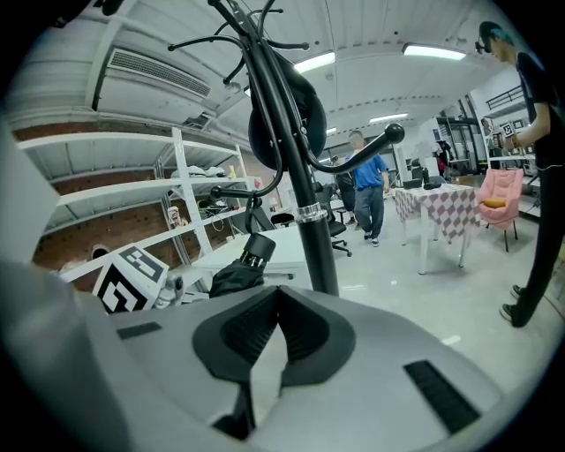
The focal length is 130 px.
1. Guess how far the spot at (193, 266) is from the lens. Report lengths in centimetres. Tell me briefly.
Along the camera's viewing axis, the spot at (193, 266) is 81.8 cm out.
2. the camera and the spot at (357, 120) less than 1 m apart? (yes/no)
No
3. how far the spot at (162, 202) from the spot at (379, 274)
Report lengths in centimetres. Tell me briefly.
The real-world distance between the spot at (162, 202) and the spot at (379, 274) is approximately 262.1 cm.
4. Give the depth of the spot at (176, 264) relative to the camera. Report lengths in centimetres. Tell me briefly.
Relative to the camera, the spot at (176, 264) sits at a depth of 135.4 cm.
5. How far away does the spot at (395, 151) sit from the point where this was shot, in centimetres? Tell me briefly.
Measured from the camera, the spot at (395, 151) is 352.6 cm away.
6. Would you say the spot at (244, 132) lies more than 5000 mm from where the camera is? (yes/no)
No
